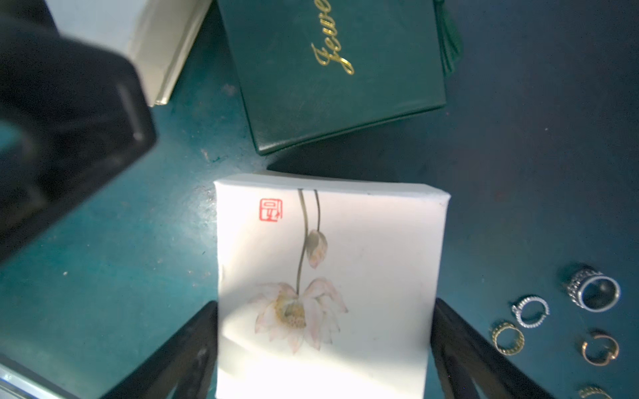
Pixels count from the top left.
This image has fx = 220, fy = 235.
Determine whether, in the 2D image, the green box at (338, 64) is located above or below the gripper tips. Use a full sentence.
In the 2D image, the green box at (338, 64) is above the gripper tips.

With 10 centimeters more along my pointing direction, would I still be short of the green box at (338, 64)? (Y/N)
N

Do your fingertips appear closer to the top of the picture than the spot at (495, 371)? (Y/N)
Y.

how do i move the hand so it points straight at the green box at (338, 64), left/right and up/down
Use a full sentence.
The end effector points straight at the green box at (338, 64) after shifting 0.3 centimeters to the right and 9.1 centimeters up.

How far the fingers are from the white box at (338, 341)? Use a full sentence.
The straight-line distance between the gripper tips and the white box at (338, 341) is 1.0 centimeters.

